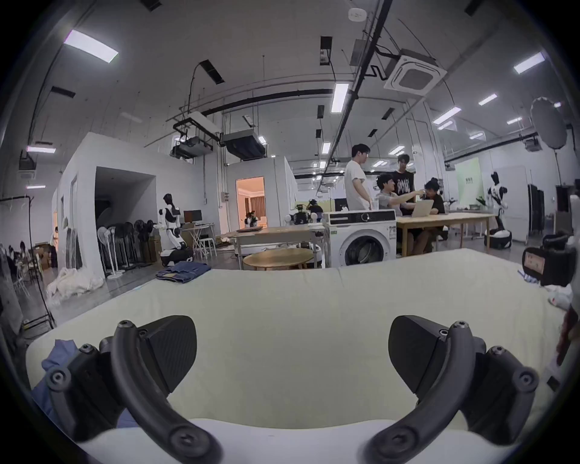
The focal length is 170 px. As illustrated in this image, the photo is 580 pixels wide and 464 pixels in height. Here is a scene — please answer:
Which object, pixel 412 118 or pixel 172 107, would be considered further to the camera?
pixel 412 118

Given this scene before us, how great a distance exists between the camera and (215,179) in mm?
5601

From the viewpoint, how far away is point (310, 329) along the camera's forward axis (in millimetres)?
387

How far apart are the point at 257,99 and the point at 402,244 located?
411.2 centimetres

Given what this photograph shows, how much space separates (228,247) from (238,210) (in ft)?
6.297

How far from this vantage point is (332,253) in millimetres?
1348

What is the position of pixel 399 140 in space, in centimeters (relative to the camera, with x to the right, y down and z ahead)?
(511.8, -430.8, 626.7)

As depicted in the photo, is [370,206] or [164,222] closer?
[370,206]

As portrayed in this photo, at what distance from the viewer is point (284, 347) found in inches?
12.76

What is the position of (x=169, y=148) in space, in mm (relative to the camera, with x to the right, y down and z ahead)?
(-4186, -2900, 4542)

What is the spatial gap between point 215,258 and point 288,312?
12.340 ft

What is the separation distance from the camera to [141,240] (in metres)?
3.237

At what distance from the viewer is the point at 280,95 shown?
3.136 meters

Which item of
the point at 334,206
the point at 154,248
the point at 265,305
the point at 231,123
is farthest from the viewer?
the point at 334,206

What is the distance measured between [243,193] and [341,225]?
6201 mm

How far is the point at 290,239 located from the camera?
148.5 cm

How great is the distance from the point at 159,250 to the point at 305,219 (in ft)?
12.926

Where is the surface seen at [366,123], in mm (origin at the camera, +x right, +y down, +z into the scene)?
(3779, -5443, 6908)

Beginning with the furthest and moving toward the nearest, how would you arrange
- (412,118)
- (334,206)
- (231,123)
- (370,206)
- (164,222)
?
(334,206), (231,123), (412,118), (164,222), (370,206)

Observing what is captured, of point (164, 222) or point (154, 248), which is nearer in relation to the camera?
point (164, 222)

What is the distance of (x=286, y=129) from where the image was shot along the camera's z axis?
7.529m

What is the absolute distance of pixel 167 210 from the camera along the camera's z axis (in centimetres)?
293.9

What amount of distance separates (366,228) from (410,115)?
7103 mm
